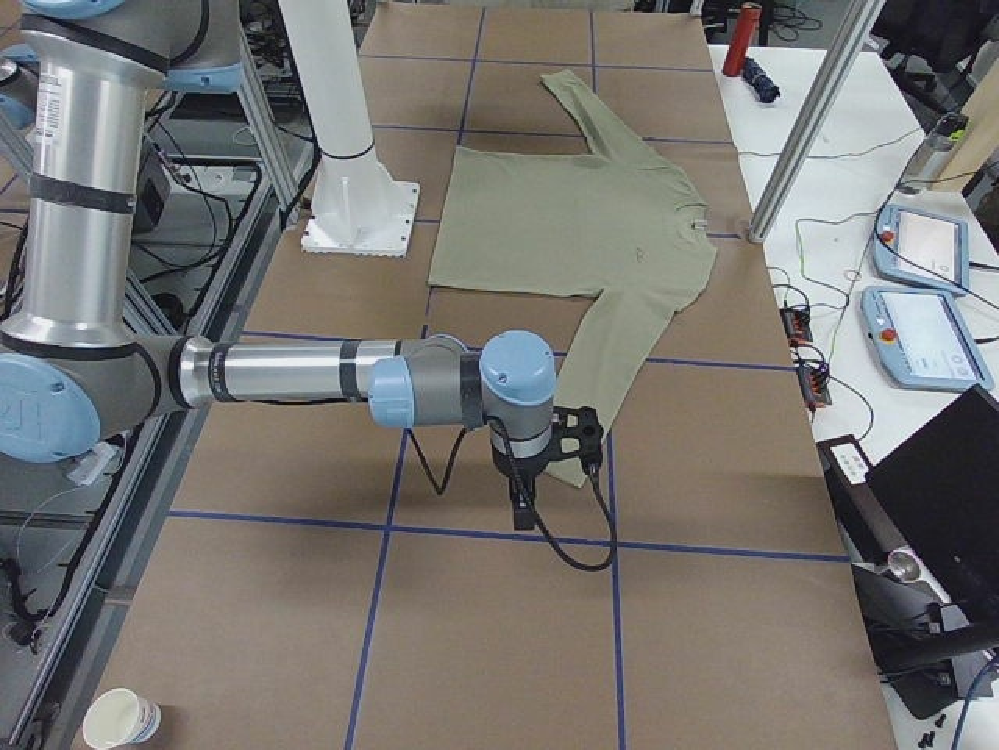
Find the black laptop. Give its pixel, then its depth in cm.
(940, 489), 86.6 cm
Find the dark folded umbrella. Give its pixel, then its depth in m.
(765, 89), 1.970 m
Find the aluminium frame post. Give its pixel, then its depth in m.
(854, 28), 1.016 m
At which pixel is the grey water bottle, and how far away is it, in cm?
(945, 139), 156.9 cm
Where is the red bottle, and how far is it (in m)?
(746, 25), 1.943 m
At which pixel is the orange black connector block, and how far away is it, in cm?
(798, 327), 137.6 cm
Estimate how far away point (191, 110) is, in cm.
324.7
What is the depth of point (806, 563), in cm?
98.4
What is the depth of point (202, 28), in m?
0.61
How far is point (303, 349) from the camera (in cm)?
72.6
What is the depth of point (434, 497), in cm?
105.3
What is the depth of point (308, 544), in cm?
100.5
